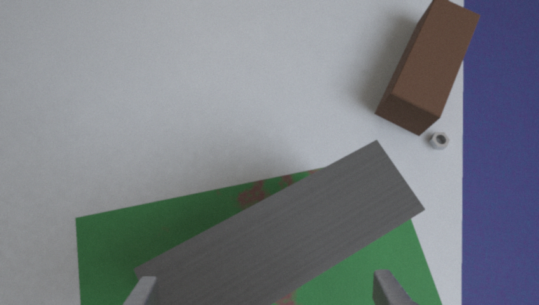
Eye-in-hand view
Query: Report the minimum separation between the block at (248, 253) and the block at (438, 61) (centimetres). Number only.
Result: 9
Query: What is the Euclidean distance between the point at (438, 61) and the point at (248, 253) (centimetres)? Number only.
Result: 27
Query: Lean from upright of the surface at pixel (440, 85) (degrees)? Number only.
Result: 90
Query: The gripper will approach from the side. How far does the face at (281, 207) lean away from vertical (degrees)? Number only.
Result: 90
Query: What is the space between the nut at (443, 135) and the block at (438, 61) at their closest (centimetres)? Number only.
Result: 1
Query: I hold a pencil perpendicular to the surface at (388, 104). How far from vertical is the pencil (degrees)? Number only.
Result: 90
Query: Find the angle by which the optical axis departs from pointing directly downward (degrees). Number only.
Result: 22
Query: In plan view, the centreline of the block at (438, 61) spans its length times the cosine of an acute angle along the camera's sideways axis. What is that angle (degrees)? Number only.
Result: 62
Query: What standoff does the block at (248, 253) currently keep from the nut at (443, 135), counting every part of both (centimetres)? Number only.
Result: 11
